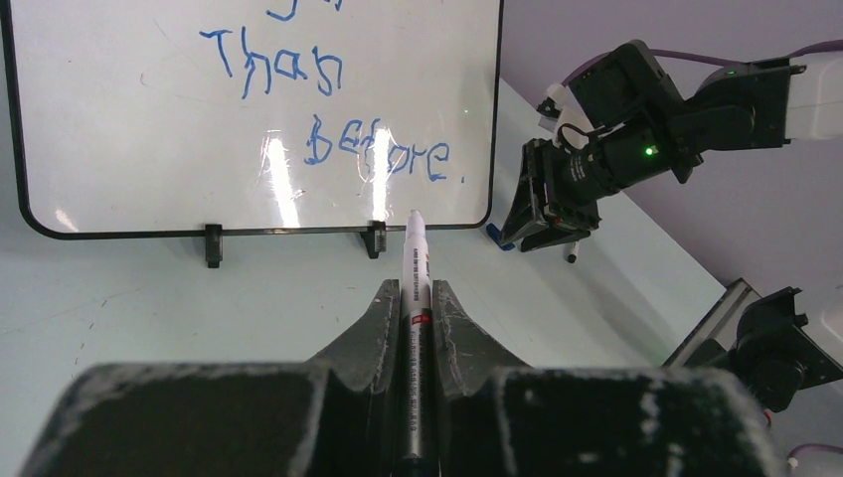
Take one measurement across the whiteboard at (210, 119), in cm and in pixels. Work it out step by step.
True size ≈ 42.2 cm
Edges: (13, 119), (494, 119)
Size in the image = 494 - 13 = 481 px
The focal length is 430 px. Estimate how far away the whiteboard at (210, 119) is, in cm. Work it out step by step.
Distance from the camera = focal length · true size / size in the image = 430 · 42.2 / 481 = 37.7 cm
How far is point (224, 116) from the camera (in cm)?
36.7
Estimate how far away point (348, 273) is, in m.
0.43
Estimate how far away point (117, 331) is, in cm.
31.7
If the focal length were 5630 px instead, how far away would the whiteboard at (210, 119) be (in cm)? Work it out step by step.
Distance from the camera = focal length · true size / size in the image = 5630 · 42.2 / 481 = 493.9 cm
